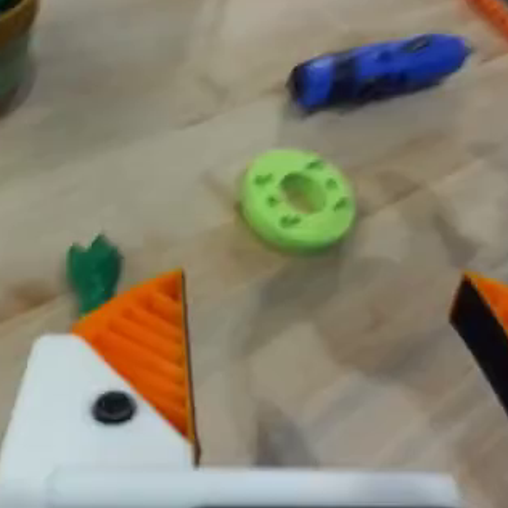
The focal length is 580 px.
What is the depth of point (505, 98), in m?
0.615
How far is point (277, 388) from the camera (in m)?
0.384
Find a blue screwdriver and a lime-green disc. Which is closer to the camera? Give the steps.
Blue screwdriver: pixel (360, 74), depth ~ 51.1 cm
Lime-green disc: pixel (296, 188), depth ~ 46.1 cm
Depths: 46.1 < 51.1
Closer: lime-green disc
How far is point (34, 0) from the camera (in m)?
0.361
